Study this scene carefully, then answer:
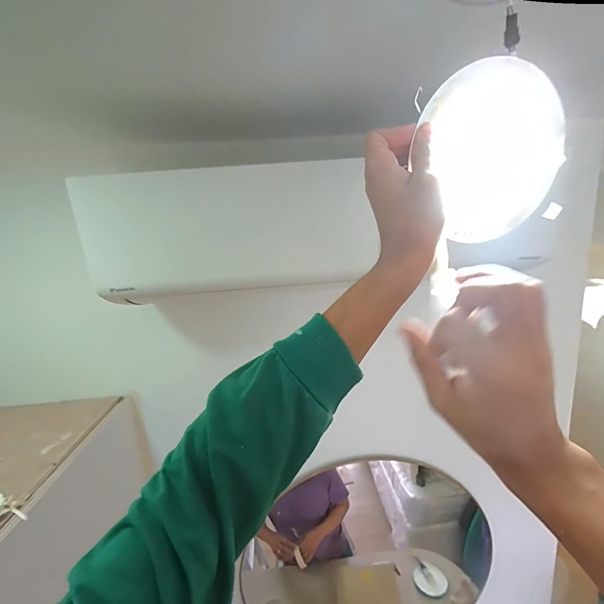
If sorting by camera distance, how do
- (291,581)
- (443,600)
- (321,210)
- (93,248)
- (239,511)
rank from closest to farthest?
(239,511) → (93,248) → (321,210) → (443,600) → (291,581)

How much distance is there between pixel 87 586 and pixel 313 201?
2.507 feet

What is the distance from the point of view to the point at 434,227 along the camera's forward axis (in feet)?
0.925

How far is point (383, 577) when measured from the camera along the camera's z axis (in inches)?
59.69

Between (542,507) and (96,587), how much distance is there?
0.917 ft

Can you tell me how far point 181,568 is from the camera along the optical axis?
20.5 centimetres

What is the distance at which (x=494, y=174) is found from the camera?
340 millimetres

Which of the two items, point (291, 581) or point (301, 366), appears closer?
point (301, 366)

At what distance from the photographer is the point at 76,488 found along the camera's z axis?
0.651 m

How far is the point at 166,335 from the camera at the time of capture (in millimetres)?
1060

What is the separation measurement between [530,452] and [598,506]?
0.045 metres

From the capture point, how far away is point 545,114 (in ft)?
1.070

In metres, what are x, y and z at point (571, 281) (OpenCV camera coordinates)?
(0.776, -0.059, 0.965)

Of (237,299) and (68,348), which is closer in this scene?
(68,348)

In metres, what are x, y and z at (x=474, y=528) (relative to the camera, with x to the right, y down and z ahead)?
(1.064, 1.398, 2.067)

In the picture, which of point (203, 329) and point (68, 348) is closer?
point (68, 348)

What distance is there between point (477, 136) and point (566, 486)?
0.299 metres

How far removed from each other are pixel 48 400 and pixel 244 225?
743mm

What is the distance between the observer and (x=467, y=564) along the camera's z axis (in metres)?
2.044

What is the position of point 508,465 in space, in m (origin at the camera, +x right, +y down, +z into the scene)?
(0.144, 0.114, 0.234)

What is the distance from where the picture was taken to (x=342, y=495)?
1.729m

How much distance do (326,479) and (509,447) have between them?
5.334 ft

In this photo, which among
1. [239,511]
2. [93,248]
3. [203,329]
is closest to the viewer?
[239,511]
